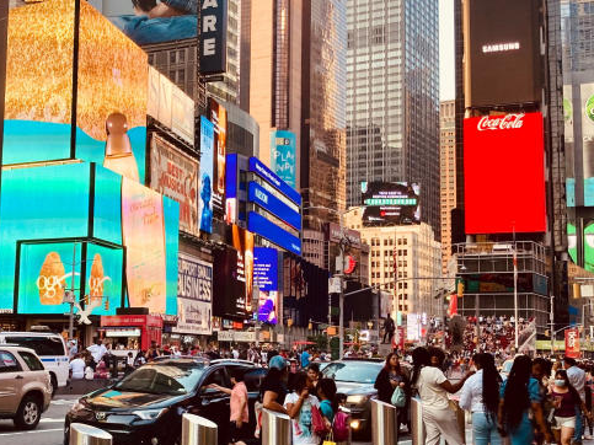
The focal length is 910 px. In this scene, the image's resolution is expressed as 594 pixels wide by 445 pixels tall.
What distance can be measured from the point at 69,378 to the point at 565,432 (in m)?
21.5

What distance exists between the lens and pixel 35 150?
71429 millimetres

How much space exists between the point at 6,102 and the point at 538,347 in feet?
163

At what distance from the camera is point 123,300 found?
2829 inches

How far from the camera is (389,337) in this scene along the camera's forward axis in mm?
56501

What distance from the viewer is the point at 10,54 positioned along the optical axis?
240 ft

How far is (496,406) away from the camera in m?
11.1

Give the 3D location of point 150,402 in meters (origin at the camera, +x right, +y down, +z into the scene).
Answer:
(-2.12, 2.62, 13.09)

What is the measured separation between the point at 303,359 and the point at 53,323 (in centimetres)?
4092

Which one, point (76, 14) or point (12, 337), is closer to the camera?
point (12, 337)

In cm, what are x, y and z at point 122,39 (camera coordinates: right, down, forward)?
(-1491, -1558, 7717)

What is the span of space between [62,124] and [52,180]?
4.58 m

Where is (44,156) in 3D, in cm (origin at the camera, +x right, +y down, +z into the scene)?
(-2000, -523, 7113)

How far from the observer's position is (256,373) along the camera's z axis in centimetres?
1596

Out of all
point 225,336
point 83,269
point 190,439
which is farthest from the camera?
point 83,269

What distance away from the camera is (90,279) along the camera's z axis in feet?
223

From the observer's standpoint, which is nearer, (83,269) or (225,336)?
(225,336)

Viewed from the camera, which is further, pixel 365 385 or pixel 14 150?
pixel 14 150

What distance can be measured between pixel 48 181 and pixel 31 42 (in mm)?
11714

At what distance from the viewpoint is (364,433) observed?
18636 mm

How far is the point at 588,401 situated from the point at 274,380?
15.4 meters

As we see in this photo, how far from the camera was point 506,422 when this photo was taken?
1090 centimetres

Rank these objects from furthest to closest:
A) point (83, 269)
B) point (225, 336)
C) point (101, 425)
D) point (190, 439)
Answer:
point (83, 269)
point (225, 336)
point (101, 425)
point (190, 439)
